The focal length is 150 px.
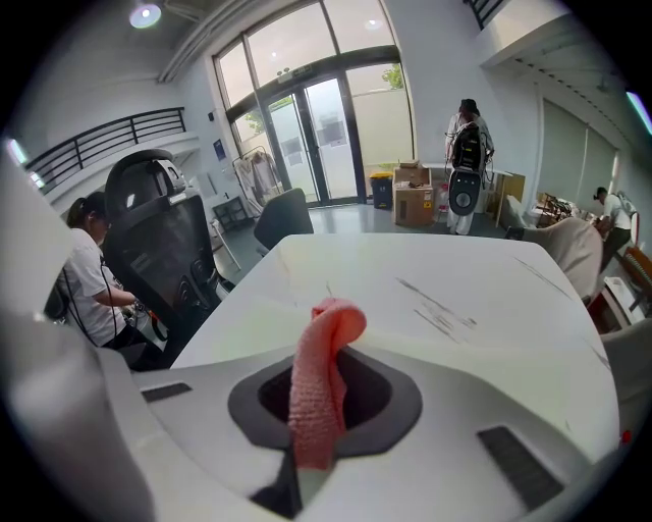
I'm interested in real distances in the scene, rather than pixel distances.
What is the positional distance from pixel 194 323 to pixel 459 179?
7.436 feet

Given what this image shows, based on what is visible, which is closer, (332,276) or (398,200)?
(332,276)

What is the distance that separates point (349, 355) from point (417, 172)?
8.023 ft

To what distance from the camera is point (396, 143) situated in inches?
80.13

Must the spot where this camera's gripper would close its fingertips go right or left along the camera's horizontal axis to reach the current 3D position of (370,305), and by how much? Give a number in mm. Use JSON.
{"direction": "right", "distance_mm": 64}

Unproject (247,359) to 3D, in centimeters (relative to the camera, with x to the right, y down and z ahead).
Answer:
(-11.0, 12.5, 17.4)

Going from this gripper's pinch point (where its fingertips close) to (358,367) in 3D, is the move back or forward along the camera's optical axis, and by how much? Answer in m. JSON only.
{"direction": "back", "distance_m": 0.020}

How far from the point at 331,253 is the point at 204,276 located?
613 mm

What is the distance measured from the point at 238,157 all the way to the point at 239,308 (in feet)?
12.922

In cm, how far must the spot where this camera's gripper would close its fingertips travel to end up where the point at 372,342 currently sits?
9.1

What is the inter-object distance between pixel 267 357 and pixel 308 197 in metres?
3.348

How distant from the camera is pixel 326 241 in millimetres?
379

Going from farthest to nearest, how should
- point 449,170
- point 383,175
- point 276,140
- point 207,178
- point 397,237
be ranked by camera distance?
point 207,178 > point 276,140 > point 383,175 > point 449,170 > point 397,237

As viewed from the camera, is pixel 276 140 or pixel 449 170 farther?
pixel 276 140

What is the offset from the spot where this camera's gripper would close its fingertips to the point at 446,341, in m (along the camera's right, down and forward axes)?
(0.142, 0.033, 0.036)

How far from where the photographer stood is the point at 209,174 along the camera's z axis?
301.2 cm

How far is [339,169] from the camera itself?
2612 mm

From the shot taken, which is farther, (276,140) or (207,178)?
(207,178)

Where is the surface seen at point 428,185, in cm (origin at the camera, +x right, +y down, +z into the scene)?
(128.4, -105.4, 166.6)

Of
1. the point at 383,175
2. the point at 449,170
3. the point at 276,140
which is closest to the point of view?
the point at 449,170

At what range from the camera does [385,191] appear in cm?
229.6

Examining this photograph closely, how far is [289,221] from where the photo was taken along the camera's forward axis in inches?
36.91

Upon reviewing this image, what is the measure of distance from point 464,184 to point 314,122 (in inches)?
101.08

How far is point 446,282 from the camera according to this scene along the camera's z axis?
0.204 metres

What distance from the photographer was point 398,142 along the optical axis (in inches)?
79.32

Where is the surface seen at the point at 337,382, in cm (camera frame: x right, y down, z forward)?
(0.5, 7.7, 8.8)

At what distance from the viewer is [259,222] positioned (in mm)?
829
